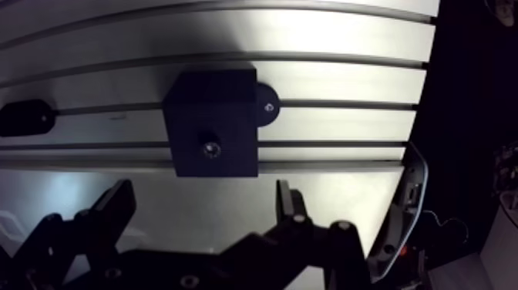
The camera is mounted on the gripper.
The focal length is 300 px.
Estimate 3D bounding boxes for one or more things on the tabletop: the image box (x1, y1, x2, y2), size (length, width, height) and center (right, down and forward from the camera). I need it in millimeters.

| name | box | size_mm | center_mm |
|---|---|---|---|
| black plastic part | [163, 69, 258, 177] | [76, 72, 72] | [-38, -23, 265] |

